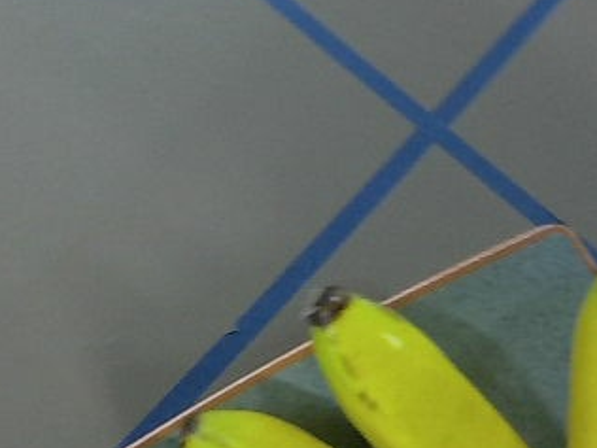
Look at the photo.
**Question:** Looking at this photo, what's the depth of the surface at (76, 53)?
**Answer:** 39.5 centimetres

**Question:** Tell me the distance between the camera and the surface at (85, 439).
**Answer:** 34.8 centimetres

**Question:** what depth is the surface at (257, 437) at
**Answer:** 26.6 centimetres

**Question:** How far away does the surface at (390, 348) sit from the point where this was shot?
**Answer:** 27.9 centimetres

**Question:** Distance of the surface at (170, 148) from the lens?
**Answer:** 39.0 centimetres

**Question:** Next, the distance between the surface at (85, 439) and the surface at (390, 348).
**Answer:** 14.2 centimetres

